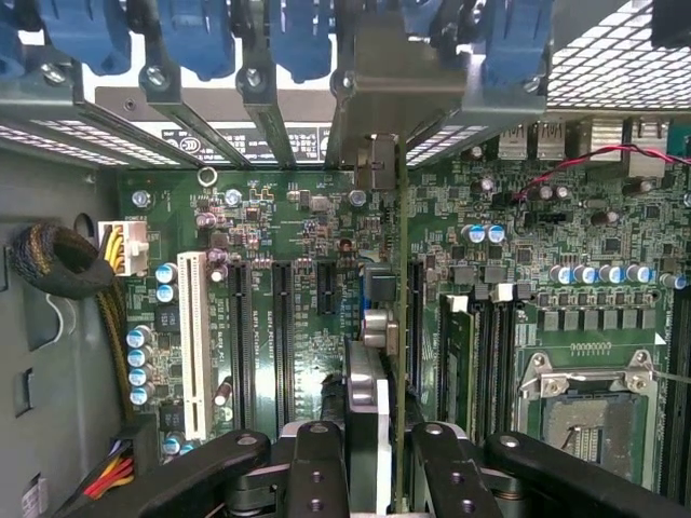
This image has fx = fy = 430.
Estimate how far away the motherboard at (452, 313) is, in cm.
21.7
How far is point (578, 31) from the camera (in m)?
0.100
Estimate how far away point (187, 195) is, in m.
0.196
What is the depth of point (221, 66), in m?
0.083
